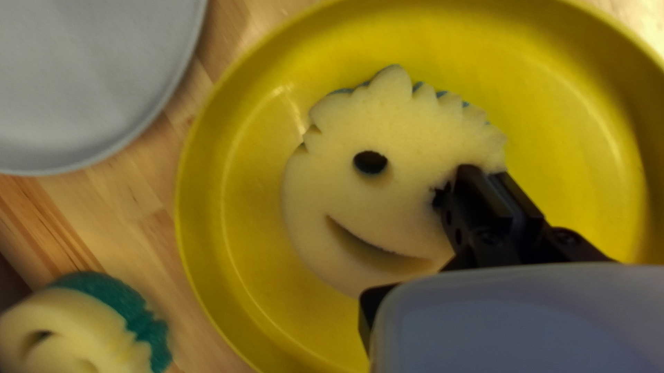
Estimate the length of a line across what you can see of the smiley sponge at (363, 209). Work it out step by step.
Actual size: about 10.3 cm
Edges: (322, 278), (436, 92)
Size in the image = sqrt((436 - 322)^2 + (278 - 92)^2) = 218 px
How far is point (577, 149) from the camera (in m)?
0.172
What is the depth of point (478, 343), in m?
0.066
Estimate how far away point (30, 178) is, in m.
0.235
